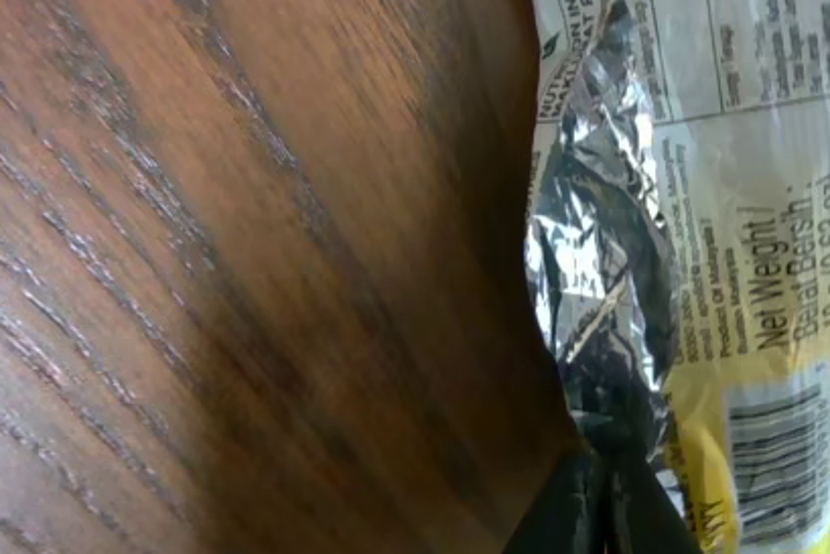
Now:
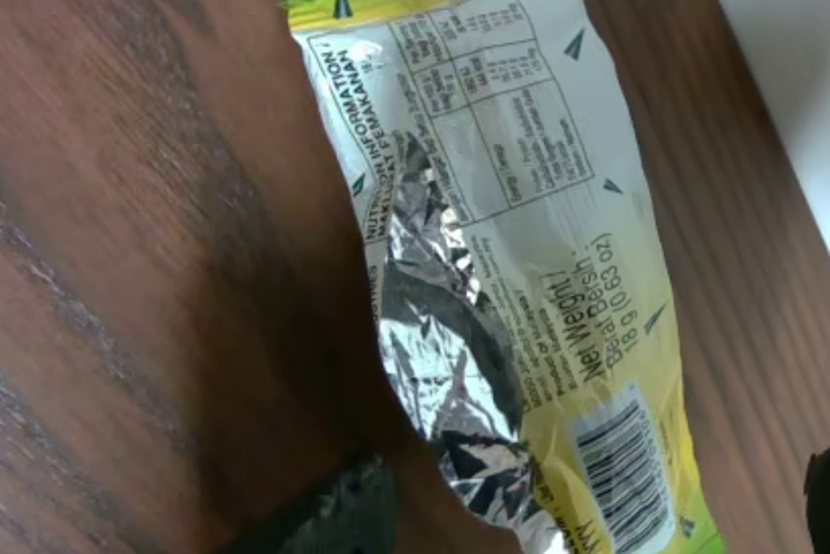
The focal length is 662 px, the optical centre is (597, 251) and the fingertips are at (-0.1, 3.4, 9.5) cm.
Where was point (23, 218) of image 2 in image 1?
[225, 22]
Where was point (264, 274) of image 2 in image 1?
[472, 130]
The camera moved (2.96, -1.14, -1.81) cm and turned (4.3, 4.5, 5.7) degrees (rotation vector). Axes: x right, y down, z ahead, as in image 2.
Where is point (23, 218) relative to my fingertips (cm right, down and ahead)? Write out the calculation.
In image 1: (225, 22)
Lens distortion: small
Corrected for the turn = (225, 22) rotated by (-4.3, -4.5, -5.7) degrees = (143, 108)
Disparity in x = 143 − 23 = 120 px
Pixels from centre = 143 − 597 = -454 px
Depth = (focal length × move right − pixels from centre × move ahead) / disparity = (662 × 2.96 − (-454) × (-1.81)) / 120 = (1959.52 − 821.74) / 120 = 1137.78 / 120 = 9.5 cm
Right of the camera ≈ -8.4 cm
Down from the camera ≈ -0.5 cm
Offset = (right, down, depth) − fingertips = (-8.4, -0.5, 9.5) − (-0.1, 3.4, 9.5) = (-8.3, -3.9, 0.0) cm
If I closed now, would that point be between the fingertips? no
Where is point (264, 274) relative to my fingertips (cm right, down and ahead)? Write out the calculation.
In image 1: (472, 130)
Lens distortion: small
Corrected for the turn = (472, 130) rotated by (-4.3, -4.5, -5.7) degrees = (410, 195)
Disparity in x = 410 − 264 = 146 px
Pixels from centre = 410 − 597 = -187 px
Depth = (focal length × move right − pixels from centre × move ahead) / disparity = (662 × 2.96 − (-187) × (-1.81)) / 146 = (1959.52 − 338.47) / 146 = 1621.05 / 146 = 11.1 cm
Right of the camera = (x − centre x) × depth / focal length = (264 − 597) × 11.1 / 662 = -5.6 cm
Down from the camera = (y − centre y) × depth / focal length = (274 − 251) × 11.1 / 662 = 0.4 cm
Offset = (right, down, depth) − fingertips = (-5.6, 0.4, 11.1) − (-0.1, 3.4, 9.5) = (-5.5, -3.0, 1.6) cm
If I closed now, would that point be between the fingertips? no
